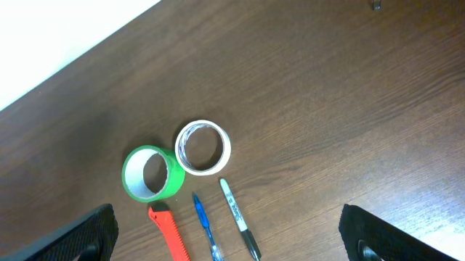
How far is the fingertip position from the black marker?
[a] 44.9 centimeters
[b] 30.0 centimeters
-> b
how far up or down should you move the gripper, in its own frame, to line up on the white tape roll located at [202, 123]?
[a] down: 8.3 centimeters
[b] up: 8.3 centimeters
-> a
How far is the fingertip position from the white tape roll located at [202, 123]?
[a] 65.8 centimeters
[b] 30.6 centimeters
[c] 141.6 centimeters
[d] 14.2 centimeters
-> b
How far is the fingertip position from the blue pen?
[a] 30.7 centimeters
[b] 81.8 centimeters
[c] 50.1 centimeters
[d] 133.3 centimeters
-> a
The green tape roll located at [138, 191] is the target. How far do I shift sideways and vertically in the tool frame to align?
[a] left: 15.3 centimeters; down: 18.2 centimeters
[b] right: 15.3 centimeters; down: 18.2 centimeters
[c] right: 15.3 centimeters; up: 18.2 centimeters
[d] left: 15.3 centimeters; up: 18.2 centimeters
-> a
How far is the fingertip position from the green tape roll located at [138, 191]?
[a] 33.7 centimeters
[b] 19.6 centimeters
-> a
